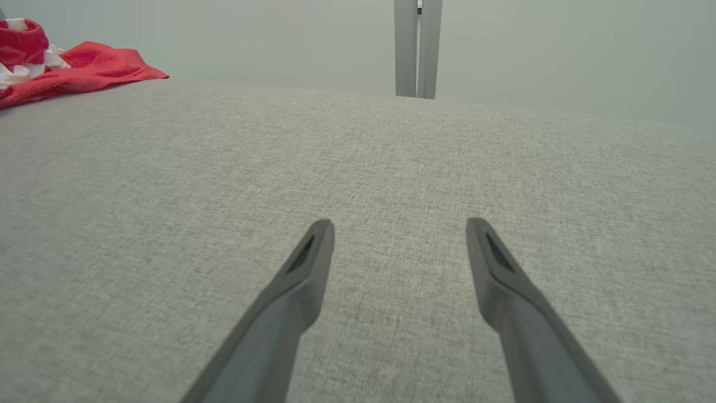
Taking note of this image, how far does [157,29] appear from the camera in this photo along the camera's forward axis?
716mm

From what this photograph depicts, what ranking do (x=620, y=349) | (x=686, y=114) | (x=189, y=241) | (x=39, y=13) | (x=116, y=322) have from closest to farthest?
(x=620, y=349)
(x=116, y=322)
(x=189, y=241)
(x=686, y=114)
(x=39, y=13)

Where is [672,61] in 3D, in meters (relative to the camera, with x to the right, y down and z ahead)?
(0.449, -0.201, 0.425)

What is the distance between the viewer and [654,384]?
0.09m

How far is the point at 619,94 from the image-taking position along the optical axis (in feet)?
1.56

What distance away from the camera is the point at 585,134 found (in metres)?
0.23

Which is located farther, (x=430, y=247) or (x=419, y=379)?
(x=430, y=247)

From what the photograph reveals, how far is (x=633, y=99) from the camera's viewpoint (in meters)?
0.47

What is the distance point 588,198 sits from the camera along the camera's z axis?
0.17m

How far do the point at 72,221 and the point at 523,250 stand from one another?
222mm

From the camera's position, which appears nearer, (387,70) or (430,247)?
(430,247)

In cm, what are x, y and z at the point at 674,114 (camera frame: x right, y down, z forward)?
(48.9, -13.4, 46.3)

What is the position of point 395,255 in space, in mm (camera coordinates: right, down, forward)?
(16, 23, 143)

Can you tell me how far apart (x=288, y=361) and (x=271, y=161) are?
15.4cm

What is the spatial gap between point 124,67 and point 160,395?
0.42 metres

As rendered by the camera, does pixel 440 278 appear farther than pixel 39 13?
No

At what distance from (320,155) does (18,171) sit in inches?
7.81

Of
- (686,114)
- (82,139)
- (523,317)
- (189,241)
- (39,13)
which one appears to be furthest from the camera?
(39,13)

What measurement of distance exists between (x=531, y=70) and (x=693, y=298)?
1.587 ft

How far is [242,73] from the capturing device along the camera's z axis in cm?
71.2

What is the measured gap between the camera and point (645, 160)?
0.635 feet

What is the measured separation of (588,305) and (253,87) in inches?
13.29

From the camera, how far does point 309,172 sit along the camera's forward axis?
197 millimetres
